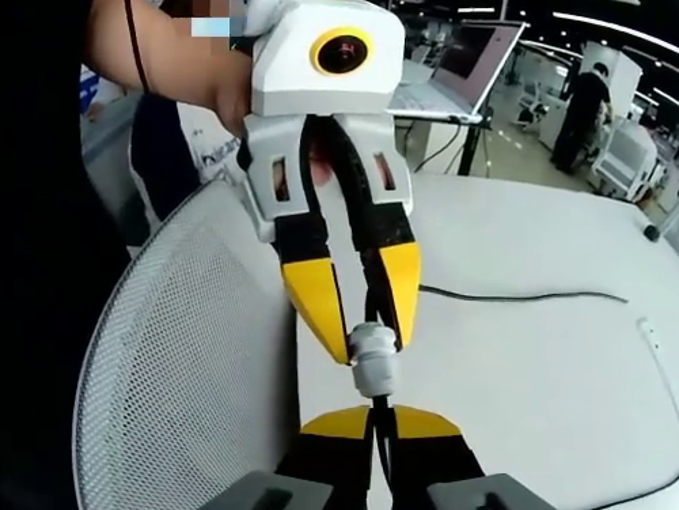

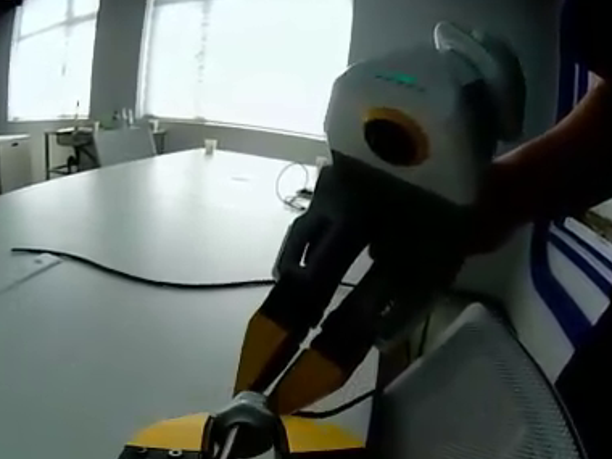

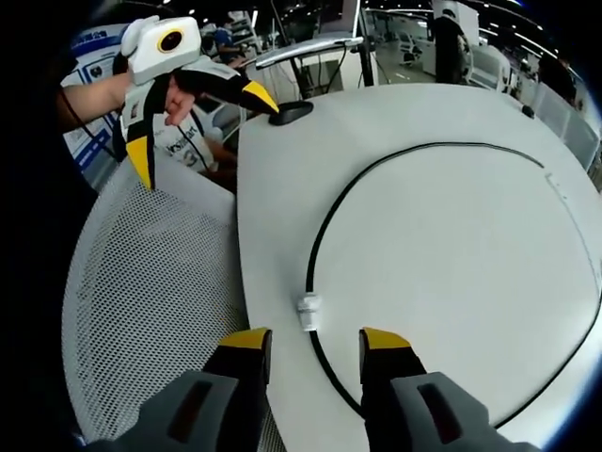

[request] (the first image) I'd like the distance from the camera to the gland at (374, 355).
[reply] 11.0 centimeters
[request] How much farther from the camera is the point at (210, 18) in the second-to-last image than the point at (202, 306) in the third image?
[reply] 218.9 centimeters
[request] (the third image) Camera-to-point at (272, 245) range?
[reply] 21.5 centimeters
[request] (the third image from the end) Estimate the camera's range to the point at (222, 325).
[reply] 25.2 centimeters
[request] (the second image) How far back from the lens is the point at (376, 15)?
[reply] 203.8 centimeters
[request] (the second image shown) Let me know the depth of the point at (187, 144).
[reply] 267.9 centimeters
